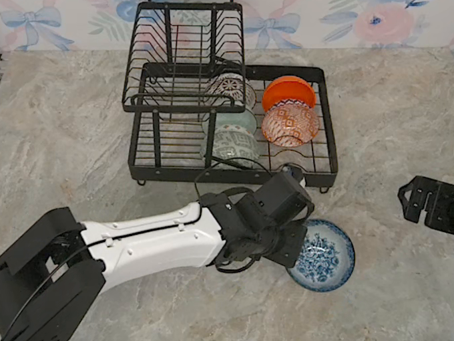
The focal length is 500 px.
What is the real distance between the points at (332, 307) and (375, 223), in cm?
18.9
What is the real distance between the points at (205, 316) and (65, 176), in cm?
39.6
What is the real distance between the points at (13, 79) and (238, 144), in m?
0.566
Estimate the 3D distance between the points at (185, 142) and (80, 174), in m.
0.228
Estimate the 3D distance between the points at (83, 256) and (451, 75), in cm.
104.0
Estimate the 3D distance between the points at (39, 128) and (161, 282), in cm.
44.3
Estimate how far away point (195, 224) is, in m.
0.579
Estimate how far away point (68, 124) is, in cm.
110.2
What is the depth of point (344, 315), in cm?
84.6
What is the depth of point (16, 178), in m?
1.015
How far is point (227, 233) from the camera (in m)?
0.591
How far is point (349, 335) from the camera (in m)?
0.826
